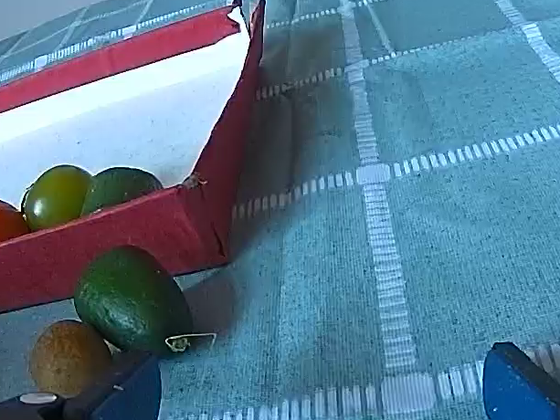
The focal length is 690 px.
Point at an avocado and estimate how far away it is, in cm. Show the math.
Location: (132, 299)
Endpoints: (107, 341), (163, 270)
Size in the image = sqrt((163 - 107)^2 + (341 - 270)^2) = 90 px
Physical size: about 2.8 cm
Depth = focal length * physical size / size in the image = 690 * 2.8 / 90 = 21.5 cm
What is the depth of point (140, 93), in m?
0.395
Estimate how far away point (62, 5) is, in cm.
90.9
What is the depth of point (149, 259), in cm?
21.3
